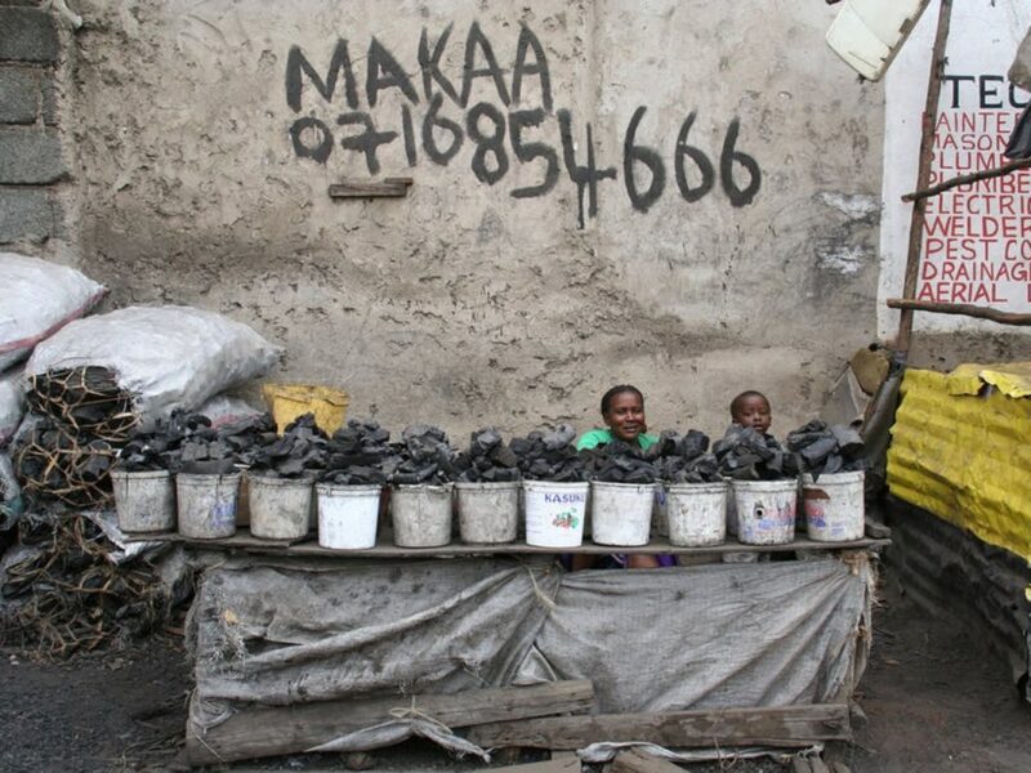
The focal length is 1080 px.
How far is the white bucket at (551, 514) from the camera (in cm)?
351.4
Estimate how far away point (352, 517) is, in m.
3.51
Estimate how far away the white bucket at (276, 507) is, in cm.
356.1
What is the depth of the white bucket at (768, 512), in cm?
354.1
